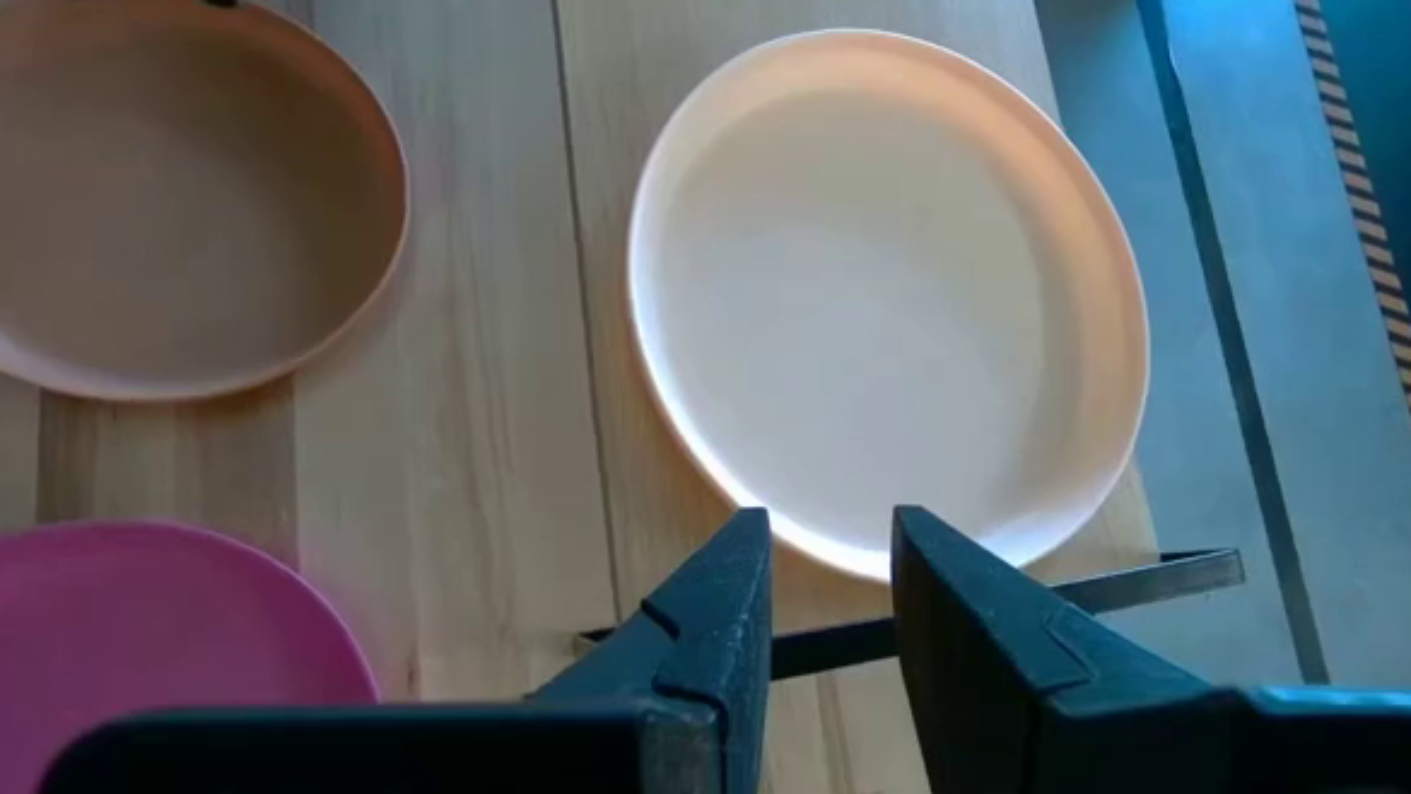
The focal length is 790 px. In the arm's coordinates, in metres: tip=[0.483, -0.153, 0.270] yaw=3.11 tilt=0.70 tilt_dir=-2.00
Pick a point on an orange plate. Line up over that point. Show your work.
Orange plate: at (194, 196)
Where the gripper would land: (599, 598)
Gap right in the picture ≈ -0.189 m
Gap up in the picture ≈ 0.168 m
Picture right, in the arm's axes = (cos(yaw), sin(yaw)) = (cos(3.11), sin(3.11)) = (-1.000, 0.032)
Picture up, in the arm's axes = (-sin(yaw), cos(yaw)) = (-0.032, -1.000)
Move = gap right · picture right + gap up · picture up = -0.189 · (-1.000, 0.032) + 0.168 · (-0.032, -1.000) = (0.184, -0.174) m
Goal = tip + move = (0.483, -0.153) + (0.184, -0.174) = (0.667, -0.327) m
Length of the move = √(0.184² + (-0.174)²) = 0.253 m
Lined up before the move (within 0.02 m)? 0.253 ≥ 0.02, so no
